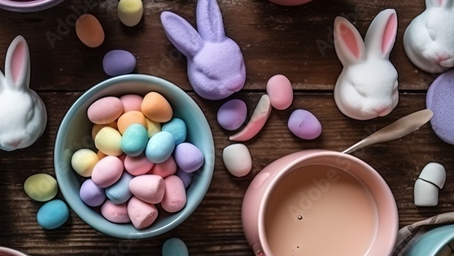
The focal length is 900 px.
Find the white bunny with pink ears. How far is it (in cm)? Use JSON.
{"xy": [445, 19], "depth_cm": 63.8}
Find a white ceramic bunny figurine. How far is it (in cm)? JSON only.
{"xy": [8, 97], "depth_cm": 62.3}
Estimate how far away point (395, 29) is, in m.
0.640
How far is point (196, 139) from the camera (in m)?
0.608
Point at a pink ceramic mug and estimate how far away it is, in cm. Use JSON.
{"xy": [316, 223], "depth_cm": 60.9}
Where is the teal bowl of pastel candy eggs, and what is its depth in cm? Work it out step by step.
Pixel: (134, 156)
Opposite edges: (113, 236), (155, 77)
Size in pixels = √((155 − 113)² + (236 − 77)²) = 164 px
Actual size ≈ 10.9 cm
Distance = focal length × actual size ÷ size in pixels = 900 × 10.9 ÷ 164 = 59.8 cm
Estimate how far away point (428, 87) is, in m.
0.659
